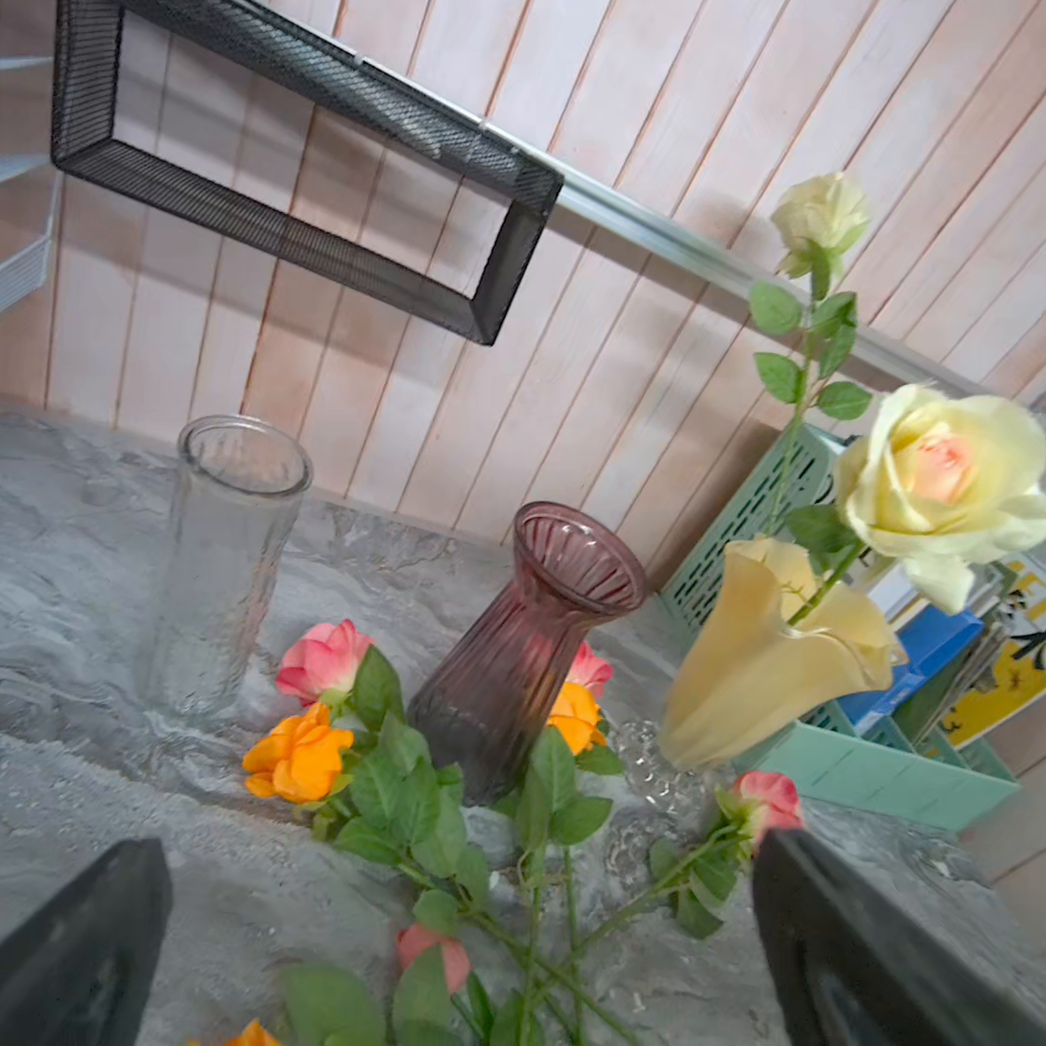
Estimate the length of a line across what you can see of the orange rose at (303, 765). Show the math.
Real size ≈ 5.3 cm
Edge pixels: (271, 731), (329, 792)
Apparent size = √((329 - 271)² + (792 - 731)²) = 84 px
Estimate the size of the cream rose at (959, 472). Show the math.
Real size ≈ 8.2 cm
Edge pixels: (884, 554), (1020, 407)
Apparent size = √((1020 - 884)² + (554 - 407)²) = 200 px
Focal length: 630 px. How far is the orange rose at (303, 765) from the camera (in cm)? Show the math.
Distance from the camera = focal length × real size / apparent size = 630 × 5.3 / 84 = 39.8 cm
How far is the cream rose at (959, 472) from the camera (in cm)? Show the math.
Distance from the camera = focal length × real size / apparent size = 630 × 8.2 / 200 = 25.8 cm
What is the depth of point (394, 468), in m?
0.729
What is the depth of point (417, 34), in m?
0.519
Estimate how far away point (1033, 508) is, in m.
0.260
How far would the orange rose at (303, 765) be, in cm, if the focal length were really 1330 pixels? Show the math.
Distance from the camera = focal length × real size / apparent size = 1330 × 5.3 / 84 = 83.9 cm
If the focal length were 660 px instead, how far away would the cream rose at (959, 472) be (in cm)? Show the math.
Distance from the camera = focal length × real size / apparent size = 660 × 8.2 / 200 = 27.1 cm
